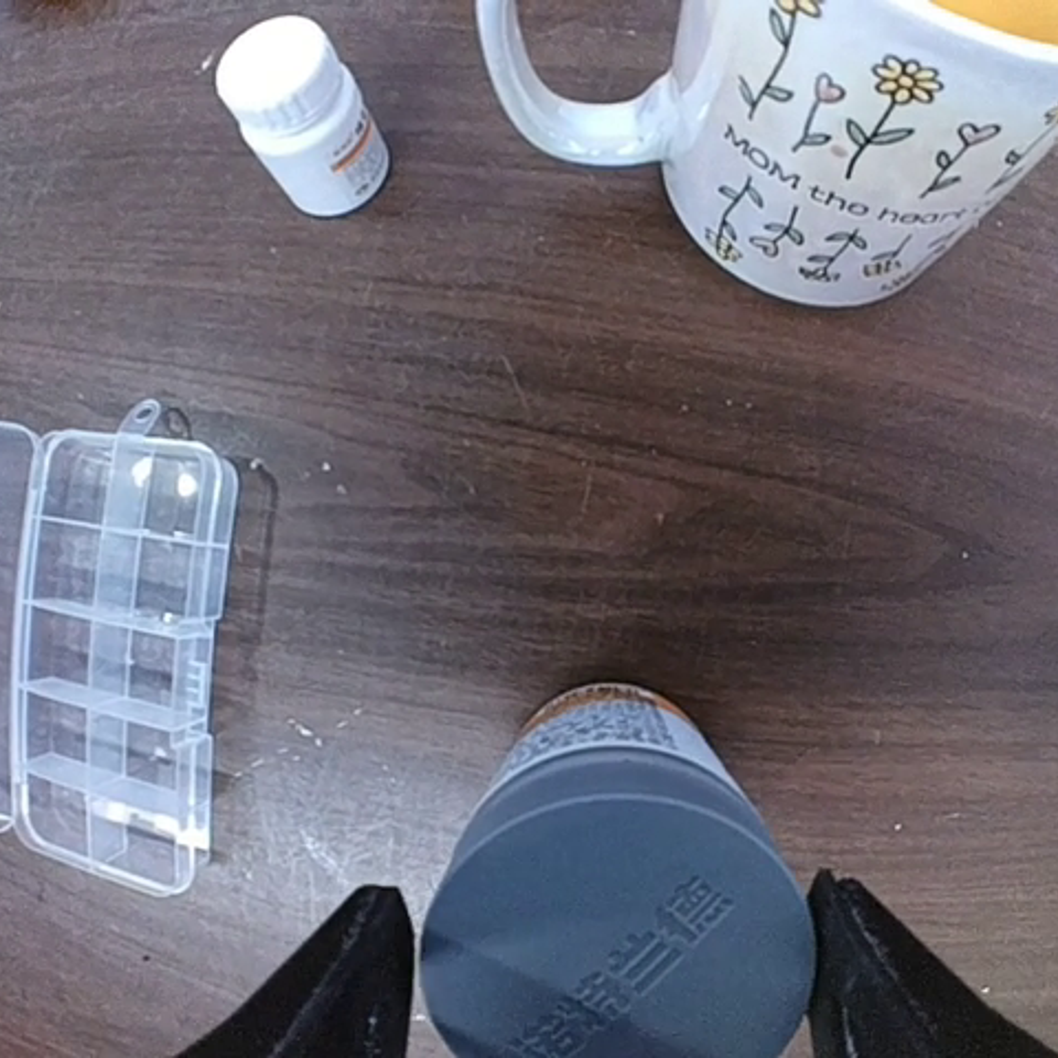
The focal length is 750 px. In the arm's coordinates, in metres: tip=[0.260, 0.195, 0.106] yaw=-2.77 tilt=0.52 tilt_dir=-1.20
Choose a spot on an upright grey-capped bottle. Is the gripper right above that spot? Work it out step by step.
Upright grey-capped bottle: pixel (616, 915)
Where the gripper would land: (607, 923)
Gap right in the image ~ 0.001 m
Gap up in the image ~ 0.006 m
Image right, in the arm's axes = (cos(yaw), sin(yaw)) = (cos(-2.77), sin(-2.77)) = (-0.932, -0.363)
Image up, in the arm's axes = (-sin(yaw), cos(yaw)) = (0.363, -0.932)
Move = gap right * image right + gap up * image up = 0.001 * (-0.932, -0.363) + 0.006 * (0.363, -0.932) = (0.001, -0.006) m
New position = tip + move = (0.260, 0.195) + (0.001, -0.006) = (0.261, 0.189) m
Length of the move = sqrt(0.001**2 + (-0.006)**2) = 0.006 m
Lined up (within 0.02 m)? 0.006 < 0.02, so yes
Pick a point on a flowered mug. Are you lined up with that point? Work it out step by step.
Flowered mug: pixel (895, 131)
Where the gripper would land: (607, 923)
Gap right in the image ~ 0.052 m
Gap up in the image ~ 0.122 m
Image right, in the arm's axes = (cos(yaw), sin(yaw)) = (cos(-2.77), sin(-2.77)) = (-0.932, -0.363)
Image up, in the arm's axes = (-sin(yaw), cos(yaw)) = (0.363, -0.932)
Move = gap right * image right + gap up * image up = 0.052 * (-0.932, -0.363) + 0.122 * (0.363, -0.932) = (-0.004, -0.133) m
New position = tip + move = (0.260, 0.195) + (-0.004, -0.133) = (0.256, 0.062) m
Length of the move = sqrt((-0.004)**2 + (-0.133)**2) = 0.133 m
Lined up (within 0.02 m)? 0.133 >= 0.02, so no
